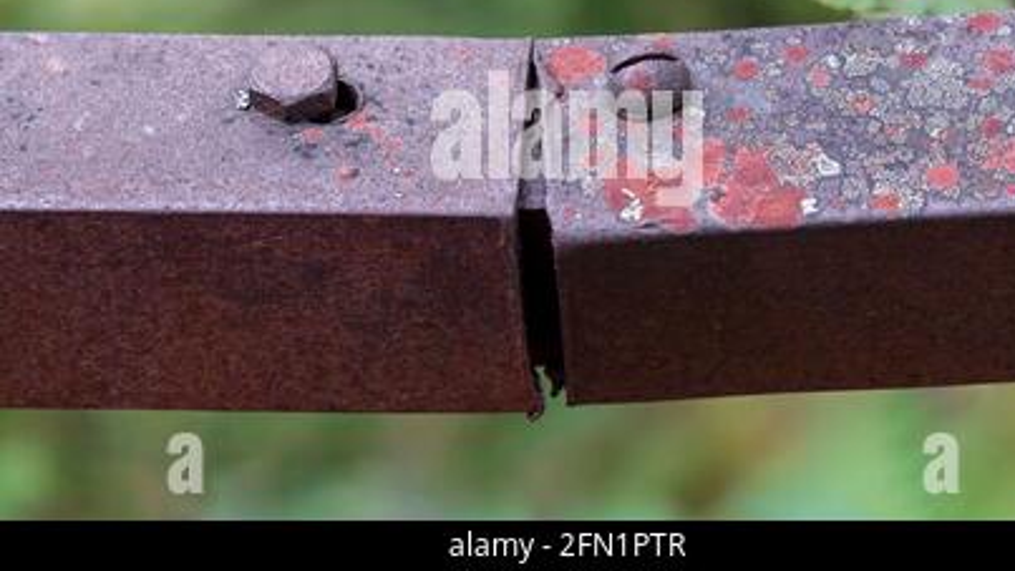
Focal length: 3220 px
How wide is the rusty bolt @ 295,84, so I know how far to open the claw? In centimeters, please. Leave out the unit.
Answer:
1.9
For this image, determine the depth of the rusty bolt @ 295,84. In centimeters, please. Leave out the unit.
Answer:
71.3
